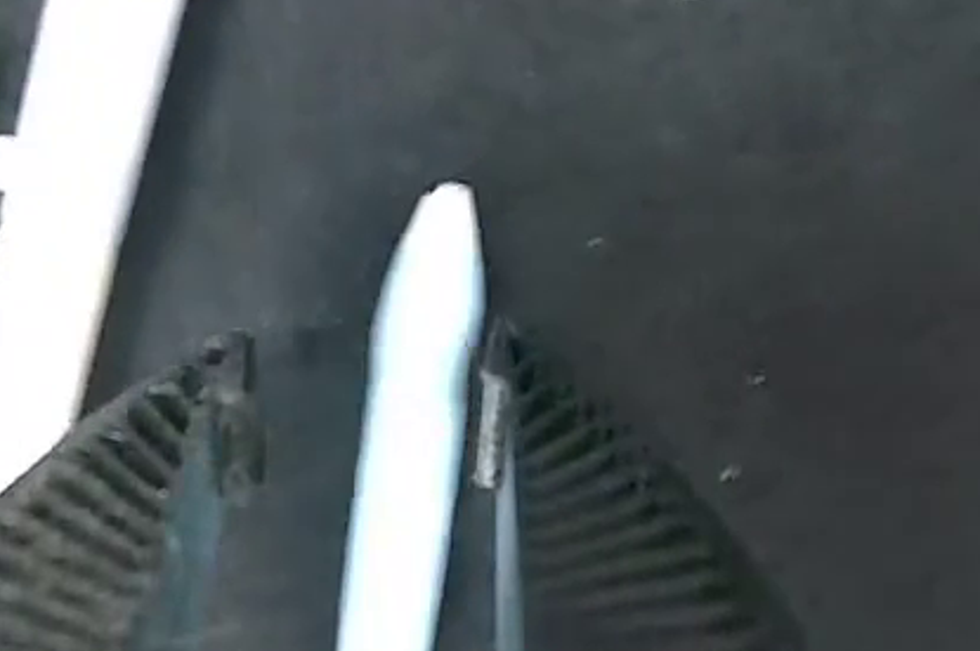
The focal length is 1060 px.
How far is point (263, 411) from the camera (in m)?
0.136
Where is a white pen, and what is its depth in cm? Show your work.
Pixel: (430, 310)
Opposite edges: (356, 486), (455, 500)
Size in the image = √((455 - 356)² + (500 - 486)²) = 100 px
Actual size ≈ 1.3 cm
Distance from the camera = focal length × actual size / size in the image = 1060 × 1.3 / 100 = 13.8 cm
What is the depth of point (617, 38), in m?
0.122
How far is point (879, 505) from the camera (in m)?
0.142
